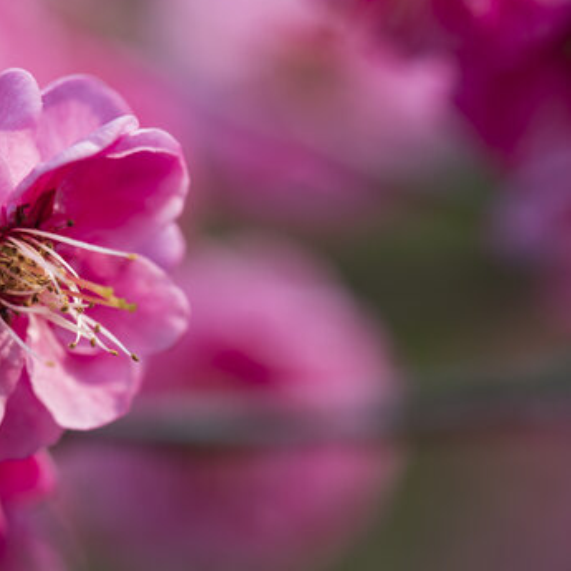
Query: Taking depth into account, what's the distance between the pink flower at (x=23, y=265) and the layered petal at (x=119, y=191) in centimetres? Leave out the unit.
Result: 0.9
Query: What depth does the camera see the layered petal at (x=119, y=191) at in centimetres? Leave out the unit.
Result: 12.4
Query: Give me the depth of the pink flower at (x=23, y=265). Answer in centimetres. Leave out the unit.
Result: 12.5
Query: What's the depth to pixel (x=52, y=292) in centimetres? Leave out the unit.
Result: 12.7
